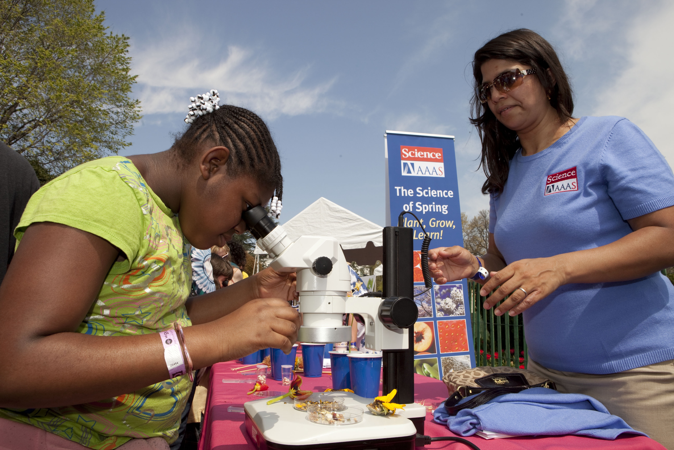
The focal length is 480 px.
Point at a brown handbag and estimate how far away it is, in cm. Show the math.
Position in the image: (488, 385)
Edge pixels: (447, 390), (551, 381)
Size in pixels = √((551 - 447)² + (390 - 381)²) = 104 px
Actual size ≈ 17.9 cm
Distance = focal length · actual size / size in pixels = 480 · 17.9 / 104 = 82.6 cm
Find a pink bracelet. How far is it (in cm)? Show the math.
Position in the image: (185, 349)
Edge pixels: (176, 322), (193, 382)
Size in pixels = √((193 - 176)² + (382 - 322)²) = 62 px
Actual size ≈ 7.8 cm
Distance = focal length · actual size / size in pixels = 480 · 7.8 / 62 = 60.4 cm
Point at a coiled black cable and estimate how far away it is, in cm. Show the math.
Position in the image: (423, 252)
Edge pixels: (410, 211), (429, 289)
Size in pixels = √((429 - 410)² + (289 - 211)²) = 80 px
Actual size ≈ 13.3 cm
Distance = focal length · actual size / size in pixels = 480 · 13.3 / 80 = 79.8 cm
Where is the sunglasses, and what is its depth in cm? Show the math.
Position in the image: (503, 83)
Edge pixels: (477, 96), (535, 69)
Size in pixels = √((535 - 477)² + (96 - 69)²) = 64 px
Actual size ≈ 13.5 cm
Distance = focal length · actual size / size in pixels = 480 · 13.5 / 64 = 101.2 cm
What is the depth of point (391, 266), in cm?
73.0
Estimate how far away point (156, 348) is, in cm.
57.3
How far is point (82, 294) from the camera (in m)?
0.561
